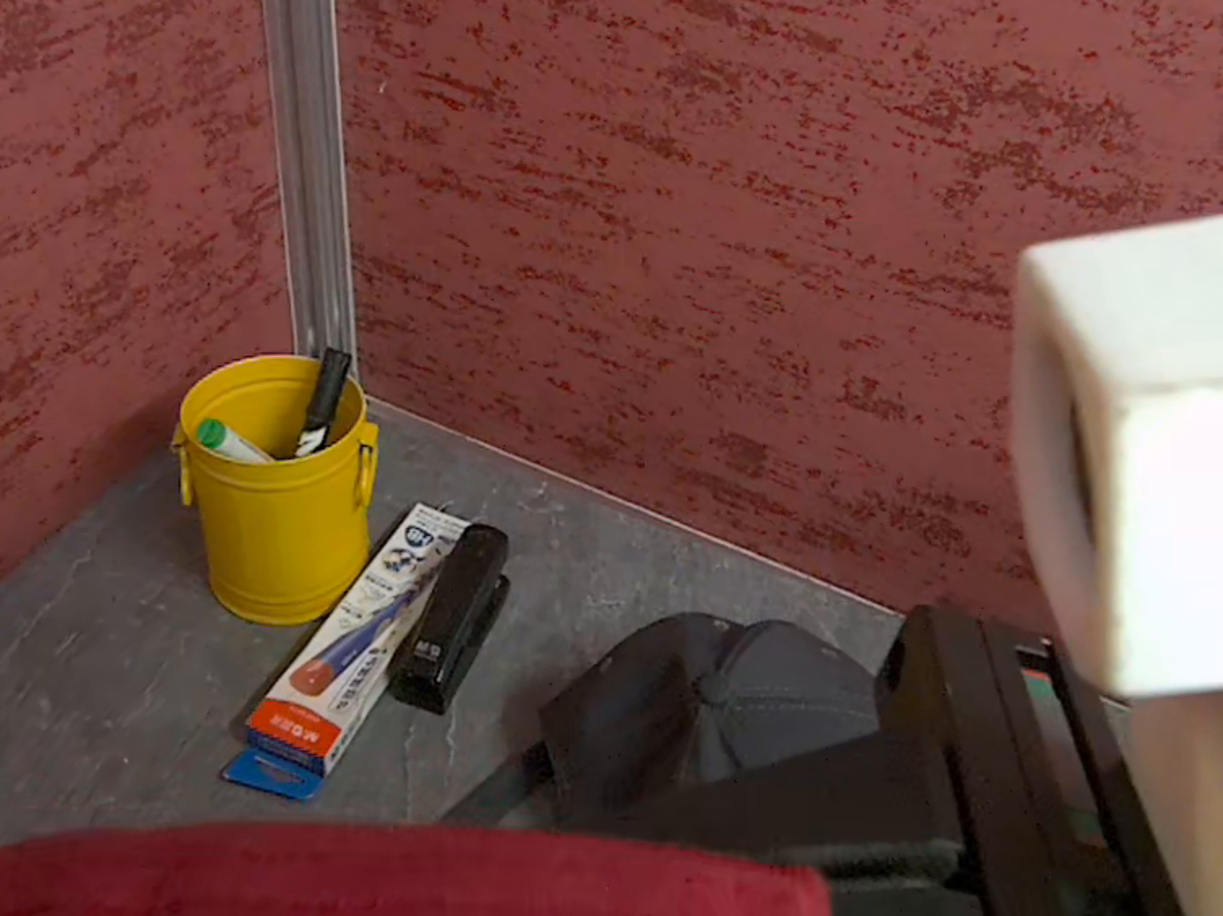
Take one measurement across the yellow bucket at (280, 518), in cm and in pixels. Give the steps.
Real size ≈ 10.0 cm
Opposite edges: (182, 490), (372, 490)
Apparent size = 372 - 182 = 190 px
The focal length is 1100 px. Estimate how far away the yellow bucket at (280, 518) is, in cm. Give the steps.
Distance = focal length · real size / apparent size = 1100 · 10.0 / 190 = 57.9 cm
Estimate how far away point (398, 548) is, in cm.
67.1
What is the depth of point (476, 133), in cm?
71.3
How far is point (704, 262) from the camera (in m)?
0.692
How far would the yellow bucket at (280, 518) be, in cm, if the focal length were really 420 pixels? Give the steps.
Distance = focal length · real size / apparent size = 420 · 10.0 / 190 = 22.1 cm
